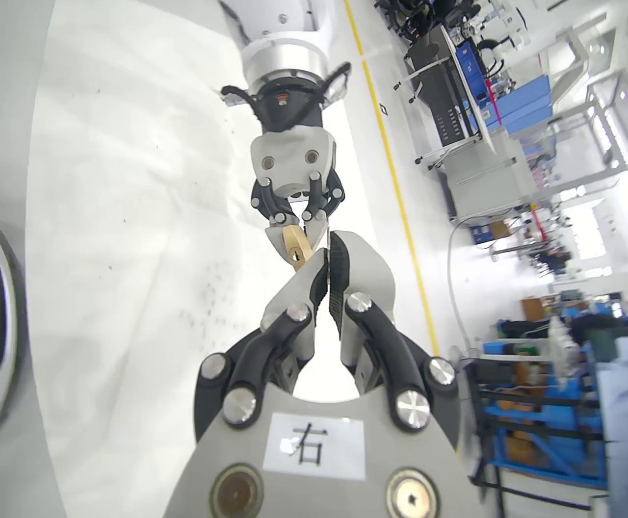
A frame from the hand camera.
Which is further into the scene, the brass lock at pixel <297, 247> or point <389, 20>? point <389, 20>
Is point <542, 178> more than 200 cm from where the picture was taken? yes
Does the gap between the lens and point <475, 423> exceed 500 cm? no
